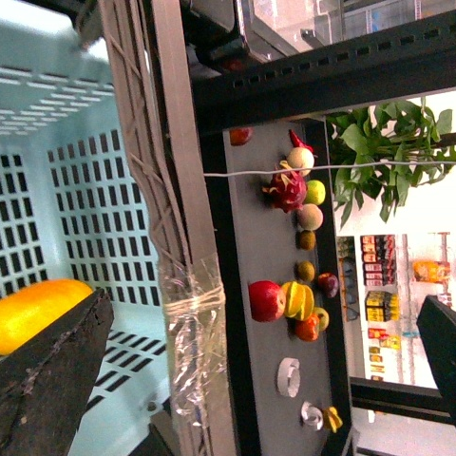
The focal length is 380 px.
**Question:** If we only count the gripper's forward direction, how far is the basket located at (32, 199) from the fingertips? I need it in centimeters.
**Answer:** The basket located at (32, 199) is 29.9 centimeters ahead.

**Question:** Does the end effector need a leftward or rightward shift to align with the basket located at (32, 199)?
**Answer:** Left!

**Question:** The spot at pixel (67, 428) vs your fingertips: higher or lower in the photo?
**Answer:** The spot at pixel (67, 428) is lower in the photo.

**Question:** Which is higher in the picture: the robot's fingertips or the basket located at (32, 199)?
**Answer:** In the picture, the basket located at (32, 199) appears higher than the robot's fingertips.

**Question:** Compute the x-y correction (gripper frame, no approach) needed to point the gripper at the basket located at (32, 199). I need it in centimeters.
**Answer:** Go 22.3 centimeters to the left and 10.9 centimeters down.

